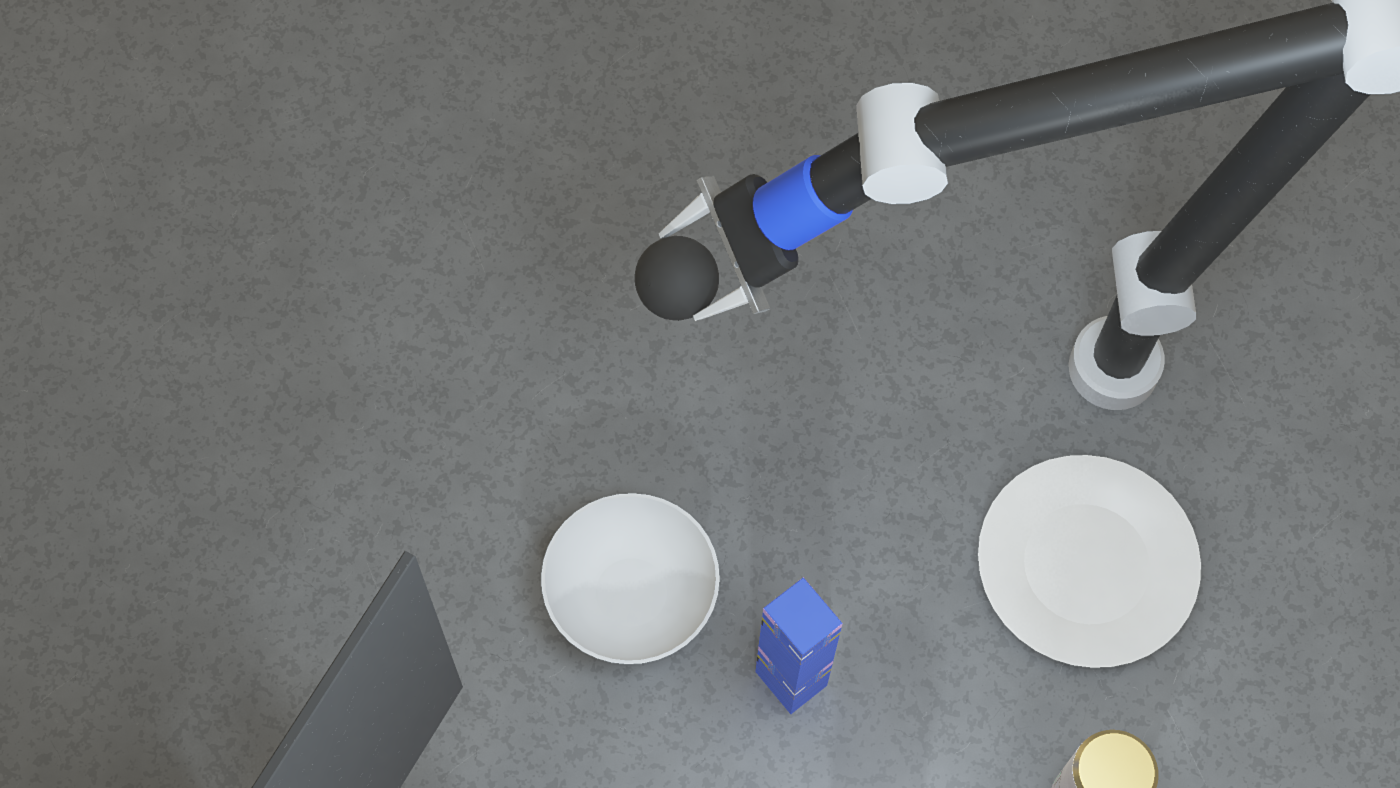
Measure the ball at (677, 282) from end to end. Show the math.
True size ~ 6.5 cm
Edge pixels: (677, 236), (677, 320)
Apparent size = 320 - 236 = 84 px
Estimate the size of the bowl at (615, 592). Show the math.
True size ~ 14.6 cm
Edge pixels: (568, 640), (691, 517)
Apparent size = sqrt((691 - 568)**2 + (640 - 517)**2) = 174 px
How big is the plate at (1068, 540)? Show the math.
True size ~ 18.7 cm
Edge pixels: (1010, 482), (1168, 640)
Apparent size = sqrt((1168 - 1010)**2 + (640 - 482)**2) = 223 px
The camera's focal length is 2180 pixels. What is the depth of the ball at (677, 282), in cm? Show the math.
Depth = focal length * true size / apparent size = 2180 * 6.5 / 84 = 168.7 cm
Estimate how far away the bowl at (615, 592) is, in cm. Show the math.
Depth = focal length * true size / apparent size = 2180 * 14.6 / 174 = 182.9 cm
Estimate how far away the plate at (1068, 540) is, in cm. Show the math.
Depth = focal length * true size / apparent size = 2180 * 18.7 / 223 = 182.8 cm
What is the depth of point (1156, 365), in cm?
189.8
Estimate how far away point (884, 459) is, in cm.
190.0
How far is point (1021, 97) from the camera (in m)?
1.501
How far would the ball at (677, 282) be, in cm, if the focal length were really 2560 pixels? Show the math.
Depth = focal length * true size / apparent size = 2560 * 6.5 / 84 = 198.1 cm
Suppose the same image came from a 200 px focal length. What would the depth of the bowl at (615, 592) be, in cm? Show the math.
Depth = focal length * true size / apparent size = 200 * 14.6 / 174 = 16.8 cm
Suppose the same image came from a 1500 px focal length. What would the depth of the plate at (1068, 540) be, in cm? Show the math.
Depth = focal length * true size / apparent size = 1500 * 18.7 / 223 = 125.8 cm
